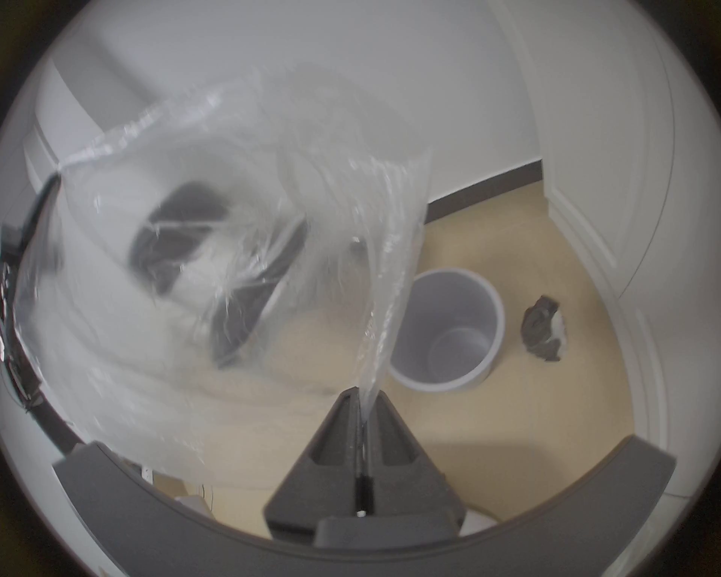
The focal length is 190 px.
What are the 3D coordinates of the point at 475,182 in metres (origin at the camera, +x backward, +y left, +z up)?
(-0.638, -0.451, 0.420)

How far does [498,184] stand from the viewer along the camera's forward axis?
0.616 metres

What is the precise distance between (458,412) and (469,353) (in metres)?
0.154

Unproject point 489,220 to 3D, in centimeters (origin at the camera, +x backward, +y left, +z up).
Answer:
(-63.4, -48.5, 26.2)

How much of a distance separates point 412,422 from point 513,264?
1.781 ft

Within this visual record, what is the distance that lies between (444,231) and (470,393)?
0.609 m

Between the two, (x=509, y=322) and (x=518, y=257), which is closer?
(x=509, y=322)

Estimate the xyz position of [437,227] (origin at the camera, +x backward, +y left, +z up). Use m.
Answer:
(-0.781, -0.326, 0.264)

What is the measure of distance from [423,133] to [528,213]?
467 millimetres

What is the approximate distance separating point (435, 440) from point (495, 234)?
66.8cm

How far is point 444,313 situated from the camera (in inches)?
18.08

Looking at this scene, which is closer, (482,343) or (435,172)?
(482,343)

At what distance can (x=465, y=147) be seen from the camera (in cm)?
54.1

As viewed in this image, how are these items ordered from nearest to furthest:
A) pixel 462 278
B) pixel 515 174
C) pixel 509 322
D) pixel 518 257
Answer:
pixel 462 278 < pixel 509 322 < pixel 518 257 < pixel 515 174

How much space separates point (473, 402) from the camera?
385mm

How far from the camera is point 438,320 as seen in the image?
47.9 cm

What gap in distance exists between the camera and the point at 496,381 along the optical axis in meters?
0.379

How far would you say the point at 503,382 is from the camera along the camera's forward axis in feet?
1.209

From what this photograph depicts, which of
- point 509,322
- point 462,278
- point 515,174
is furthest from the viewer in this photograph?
point 515,174

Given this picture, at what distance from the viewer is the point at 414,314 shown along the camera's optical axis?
441 mm

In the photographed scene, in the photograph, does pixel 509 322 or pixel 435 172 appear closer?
pixel 509 322

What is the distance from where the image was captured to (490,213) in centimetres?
64.1

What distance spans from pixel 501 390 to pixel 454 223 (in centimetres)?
63.3
